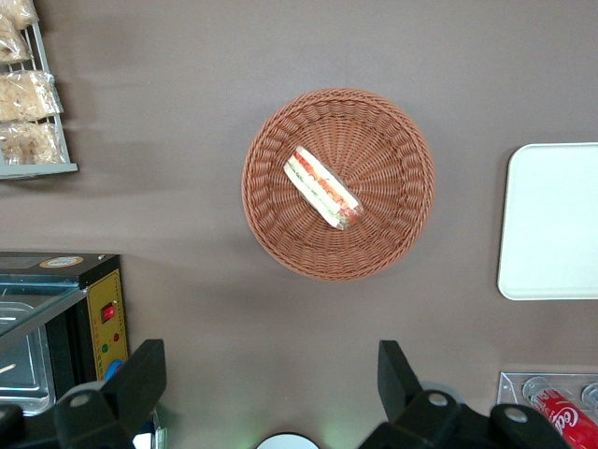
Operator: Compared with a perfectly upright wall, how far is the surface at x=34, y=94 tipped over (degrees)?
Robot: about 86°
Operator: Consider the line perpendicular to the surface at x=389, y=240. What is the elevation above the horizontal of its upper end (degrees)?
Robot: about 41°
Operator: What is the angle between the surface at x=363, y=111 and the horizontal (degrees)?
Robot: about 62°
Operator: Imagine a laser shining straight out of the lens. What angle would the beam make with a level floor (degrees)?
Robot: about 79°
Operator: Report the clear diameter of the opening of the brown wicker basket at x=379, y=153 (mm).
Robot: about 275 mm
